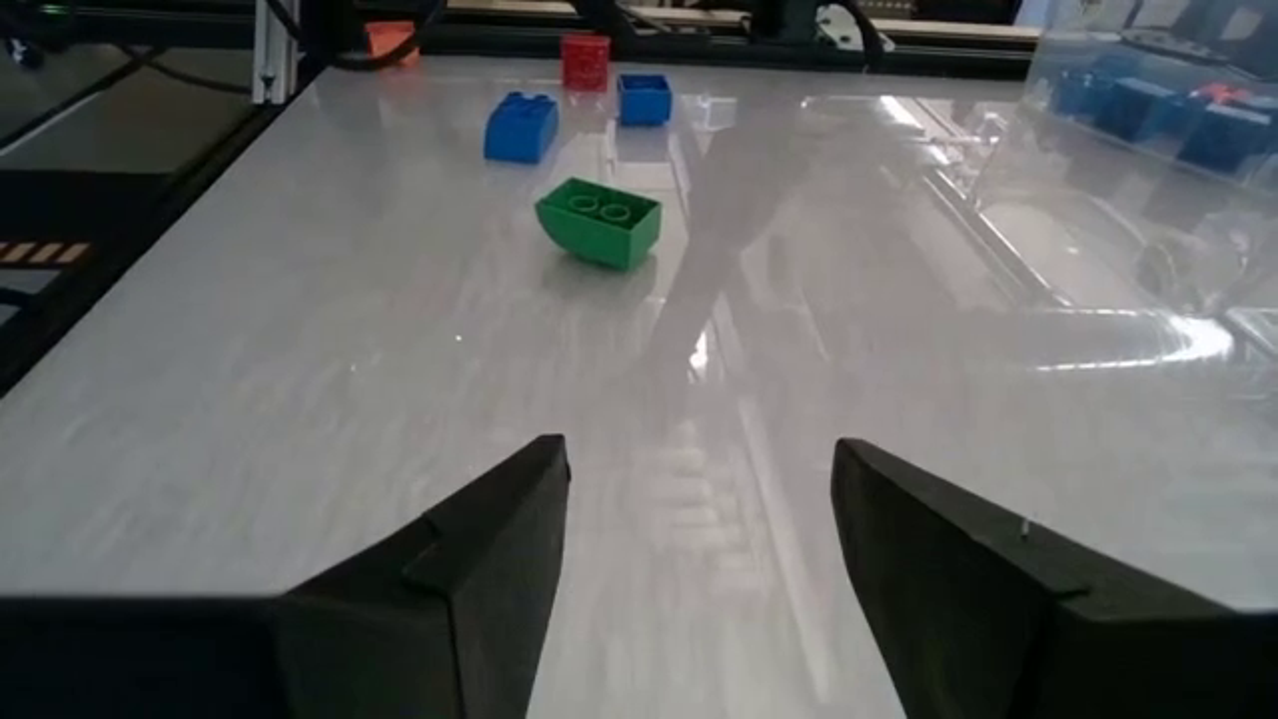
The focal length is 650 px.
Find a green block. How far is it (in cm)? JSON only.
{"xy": [602, 220], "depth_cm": 28.3}
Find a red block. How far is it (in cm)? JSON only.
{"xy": [584, 48], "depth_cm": 44.7}
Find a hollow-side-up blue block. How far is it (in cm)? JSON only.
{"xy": [1227, 138], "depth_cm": 40.1}
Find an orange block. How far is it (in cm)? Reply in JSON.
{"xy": [388, 32], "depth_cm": 46.1}
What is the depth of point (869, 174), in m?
0.38
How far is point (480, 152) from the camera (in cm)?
37.8
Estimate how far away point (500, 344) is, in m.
0.25
